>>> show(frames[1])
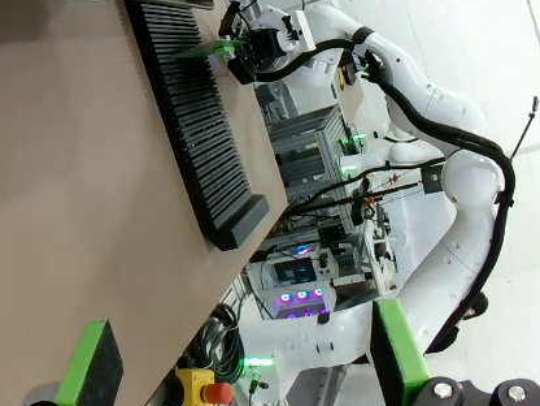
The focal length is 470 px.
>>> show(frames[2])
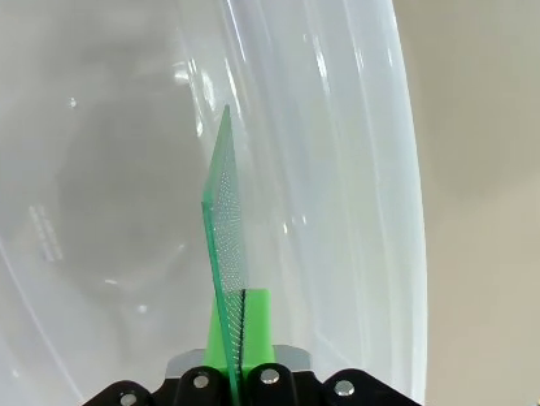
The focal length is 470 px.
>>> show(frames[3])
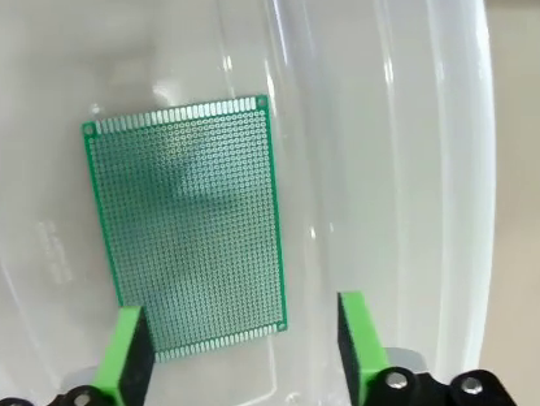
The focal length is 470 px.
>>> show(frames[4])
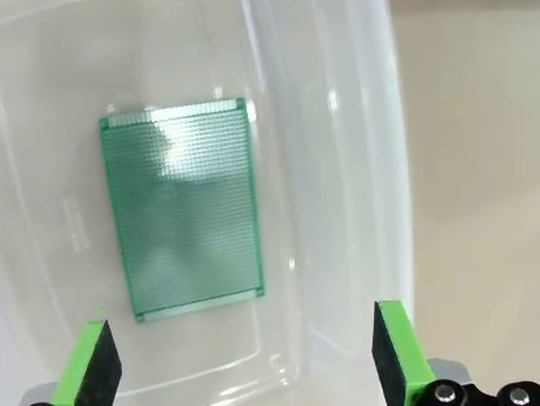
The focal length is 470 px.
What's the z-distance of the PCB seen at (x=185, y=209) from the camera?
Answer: Approx. 264 millimetres.
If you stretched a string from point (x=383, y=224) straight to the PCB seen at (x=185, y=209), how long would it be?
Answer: Approx. 115 millimetres.
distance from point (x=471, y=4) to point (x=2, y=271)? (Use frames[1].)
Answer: Approx. 4010 millimetres.
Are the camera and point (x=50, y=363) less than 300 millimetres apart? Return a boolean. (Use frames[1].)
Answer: False
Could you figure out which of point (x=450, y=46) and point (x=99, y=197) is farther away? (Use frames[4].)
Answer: Point (x=450, y=46).
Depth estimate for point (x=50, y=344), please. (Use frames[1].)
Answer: Approx. 377 millimetres.
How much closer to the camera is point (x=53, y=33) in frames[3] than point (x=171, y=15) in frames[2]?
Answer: 37 millimetres.
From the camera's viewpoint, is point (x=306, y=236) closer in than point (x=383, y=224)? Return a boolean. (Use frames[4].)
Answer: False
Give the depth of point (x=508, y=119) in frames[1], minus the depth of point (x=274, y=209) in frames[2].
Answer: 3450 millimetres.
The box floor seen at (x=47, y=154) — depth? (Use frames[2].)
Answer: Approx. 207 millimetres.
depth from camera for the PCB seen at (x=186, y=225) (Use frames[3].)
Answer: Approx. 210 millimetres.
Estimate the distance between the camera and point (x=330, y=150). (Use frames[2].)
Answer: Approx. 252 millimetres.
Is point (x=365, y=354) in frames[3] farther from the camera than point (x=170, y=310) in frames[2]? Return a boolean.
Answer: False
